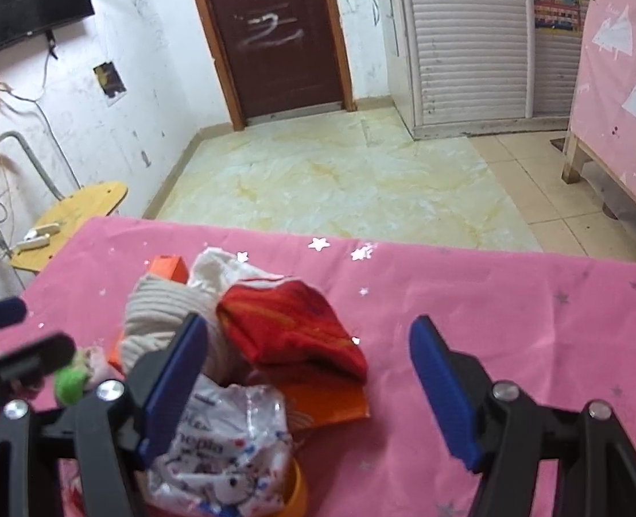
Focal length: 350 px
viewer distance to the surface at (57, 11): 86 centimetres.
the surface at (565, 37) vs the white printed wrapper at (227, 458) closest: The white printed wrapper at (227, 458).
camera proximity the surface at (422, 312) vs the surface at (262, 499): The surface at (262, 499).
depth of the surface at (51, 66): 97 centimetres.
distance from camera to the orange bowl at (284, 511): 11 centimetres.
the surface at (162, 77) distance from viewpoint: 193 centimetres.
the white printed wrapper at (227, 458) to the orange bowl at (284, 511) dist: 3 centimetres.
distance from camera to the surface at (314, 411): 16 centimetres.
